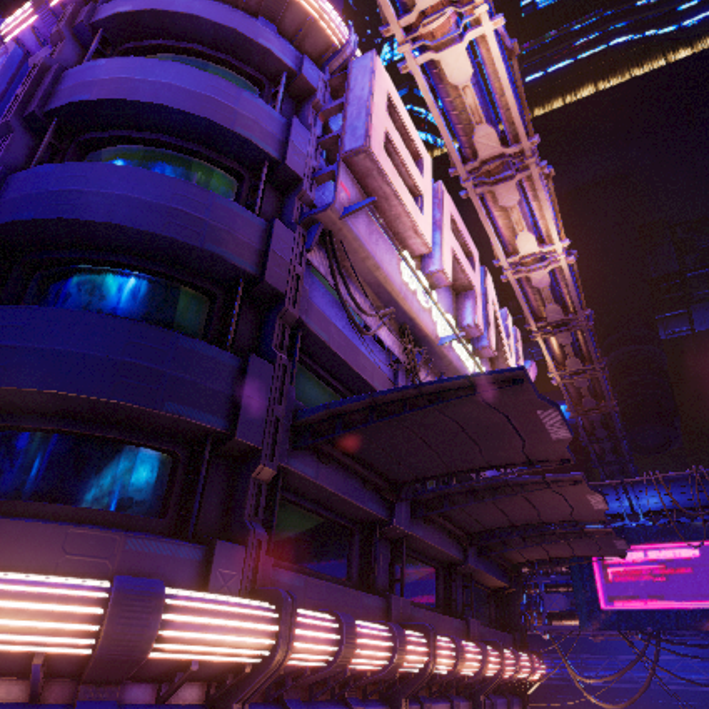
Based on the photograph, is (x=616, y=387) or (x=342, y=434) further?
(x=616, y=387)

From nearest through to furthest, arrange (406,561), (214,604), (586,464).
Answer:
(214,604) < (406,561) < (586,464)

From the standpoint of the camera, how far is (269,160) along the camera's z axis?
11.2m

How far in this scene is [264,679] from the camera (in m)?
6.82

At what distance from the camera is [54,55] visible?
11957 mm

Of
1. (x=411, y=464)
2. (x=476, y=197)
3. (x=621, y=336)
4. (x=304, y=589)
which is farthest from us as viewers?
(x=621, y=336)

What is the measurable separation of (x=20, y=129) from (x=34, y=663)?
957cm

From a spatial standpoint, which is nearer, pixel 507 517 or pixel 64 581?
pixel 64 581

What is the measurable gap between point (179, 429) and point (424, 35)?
13031 millimetres

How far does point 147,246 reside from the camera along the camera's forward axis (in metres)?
9.12

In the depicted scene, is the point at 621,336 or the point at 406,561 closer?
the point at 406,561

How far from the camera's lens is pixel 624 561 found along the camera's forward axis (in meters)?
22.4

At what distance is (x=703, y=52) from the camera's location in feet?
231

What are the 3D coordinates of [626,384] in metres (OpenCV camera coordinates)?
(32.80, 3.74, 62.14)

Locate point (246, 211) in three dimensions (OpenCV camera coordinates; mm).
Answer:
(-1943, -2580, 10119)

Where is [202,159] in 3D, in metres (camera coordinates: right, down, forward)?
(-2.94, -3.79, 11.01)

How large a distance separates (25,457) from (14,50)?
1016 centimetres

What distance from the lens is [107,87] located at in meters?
10.6

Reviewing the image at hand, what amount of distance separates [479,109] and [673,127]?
223 feet

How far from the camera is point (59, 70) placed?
37.5 ft

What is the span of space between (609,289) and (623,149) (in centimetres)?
1860

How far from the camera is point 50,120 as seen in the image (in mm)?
10900

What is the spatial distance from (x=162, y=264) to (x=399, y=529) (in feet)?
25.0
